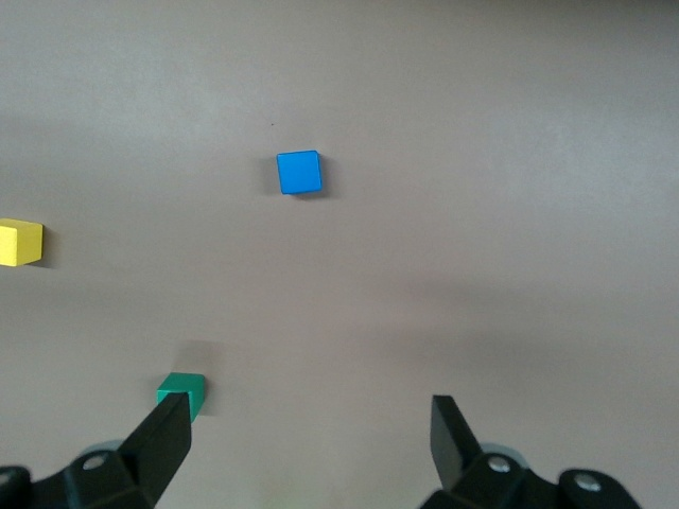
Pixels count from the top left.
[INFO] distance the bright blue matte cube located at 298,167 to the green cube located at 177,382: 34 cm
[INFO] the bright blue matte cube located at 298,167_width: 5 cm
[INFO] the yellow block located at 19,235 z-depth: 51 cm
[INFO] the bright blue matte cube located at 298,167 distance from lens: 50 cm
